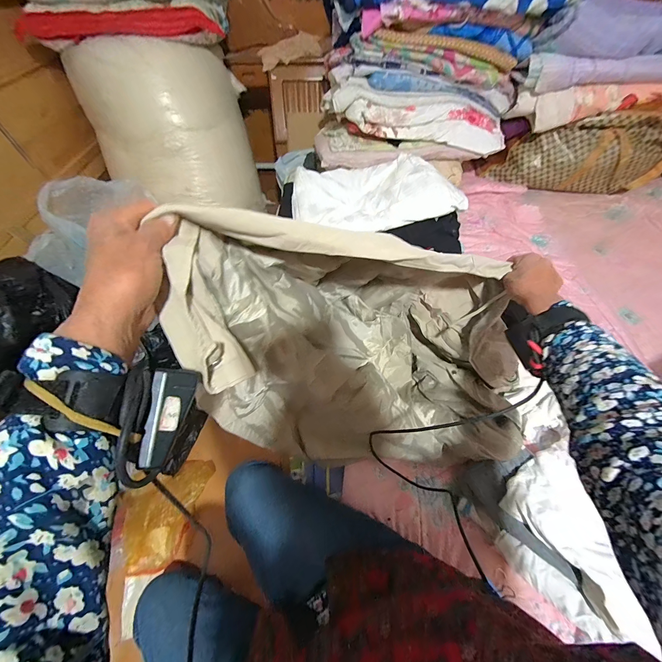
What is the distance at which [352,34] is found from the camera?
2.987 ft

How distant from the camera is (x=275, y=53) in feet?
4.137

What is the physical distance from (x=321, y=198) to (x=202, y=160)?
0.648 metres

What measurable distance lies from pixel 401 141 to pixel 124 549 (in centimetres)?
161.1

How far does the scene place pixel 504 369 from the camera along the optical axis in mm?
555

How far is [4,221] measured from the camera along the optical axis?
3.521 feet

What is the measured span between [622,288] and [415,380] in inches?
31.83

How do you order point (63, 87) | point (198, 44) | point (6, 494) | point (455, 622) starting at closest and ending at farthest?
point (6, 494) < point (455, 622) < point (198, 44) < point (63, 87)

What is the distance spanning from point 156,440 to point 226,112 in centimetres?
148.5

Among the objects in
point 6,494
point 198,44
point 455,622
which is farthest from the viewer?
point 198,44

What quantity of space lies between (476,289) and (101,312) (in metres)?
0.577

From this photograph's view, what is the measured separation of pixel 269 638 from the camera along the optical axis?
0.352 metres

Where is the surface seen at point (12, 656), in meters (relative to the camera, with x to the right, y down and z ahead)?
(-0.138, 0.141, 0.127)

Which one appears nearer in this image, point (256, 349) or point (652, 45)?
point (256, 349)

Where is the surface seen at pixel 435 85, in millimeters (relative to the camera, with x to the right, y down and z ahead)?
(351, -828, 988)

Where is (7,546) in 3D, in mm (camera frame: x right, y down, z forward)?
(-155, 103, 141)

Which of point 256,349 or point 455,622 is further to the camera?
point 256,349

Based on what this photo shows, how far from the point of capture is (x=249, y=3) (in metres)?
1.239

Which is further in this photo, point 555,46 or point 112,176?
point 112,176

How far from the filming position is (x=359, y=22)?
88.7cm

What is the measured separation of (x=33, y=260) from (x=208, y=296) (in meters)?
1.101

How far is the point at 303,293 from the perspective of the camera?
1.496 ft

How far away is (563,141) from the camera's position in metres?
1.081
